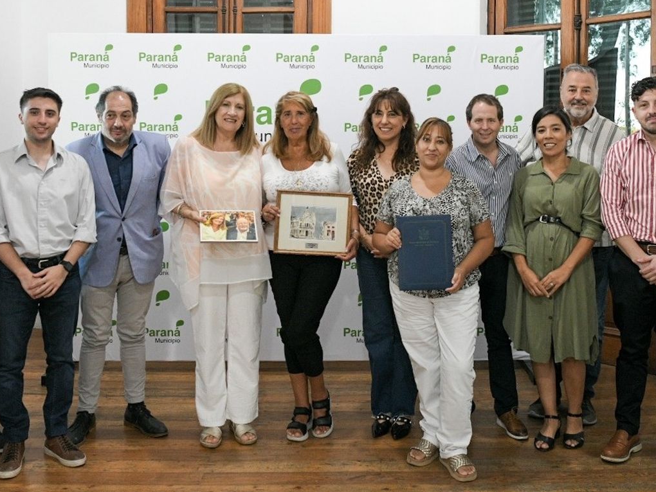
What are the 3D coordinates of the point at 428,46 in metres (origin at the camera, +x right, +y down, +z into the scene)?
(0.58, -1.15, 4.37)

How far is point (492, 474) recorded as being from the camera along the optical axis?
3.13 meters

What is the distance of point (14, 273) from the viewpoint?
296cm

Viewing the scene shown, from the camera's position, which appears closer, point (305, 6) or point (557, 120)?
point (557, 120)

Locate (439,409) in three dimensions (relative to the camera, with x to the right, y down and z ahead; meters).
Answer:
(0.46, 0.67, 3.22)

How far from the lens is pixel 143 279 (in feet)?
11.2

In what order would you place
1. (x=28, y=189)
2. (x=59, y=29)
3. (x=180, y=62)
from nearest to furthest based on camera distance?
1. (x=28, y=189)
2. (x=180, y=62)
3. (x=59, y=29)

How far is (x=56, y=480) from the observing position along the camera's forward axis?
303 centimetres

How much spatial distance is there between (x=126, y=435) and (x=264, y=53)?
86.9 inches

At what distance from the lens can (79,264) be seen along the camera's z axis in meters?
3.25

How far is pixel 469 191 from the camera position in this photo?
3.12 m

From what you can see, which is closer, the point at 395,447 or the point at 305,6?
the point at 395,447

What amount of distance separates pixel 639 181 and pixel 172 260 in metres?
2.04

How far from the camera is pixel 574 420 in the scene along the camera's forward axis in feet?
11.2

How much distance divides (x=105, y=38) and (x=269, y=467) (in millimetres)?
2575

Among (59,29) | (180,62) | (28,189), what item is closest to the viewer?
(28,189)

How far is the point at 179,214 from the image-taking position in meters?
3.32

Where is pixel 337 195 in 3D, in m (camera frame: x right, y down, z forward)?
(0.04, -0.21, 3.20)

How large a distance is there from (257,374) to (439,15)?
310 cm

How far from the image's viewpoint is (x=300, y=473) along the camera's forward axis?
3127 mm

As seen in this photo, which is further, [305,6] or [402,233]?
[305,6]

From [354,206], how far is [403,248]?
1.28 ft

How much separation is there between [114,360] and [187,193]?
1.84 metres
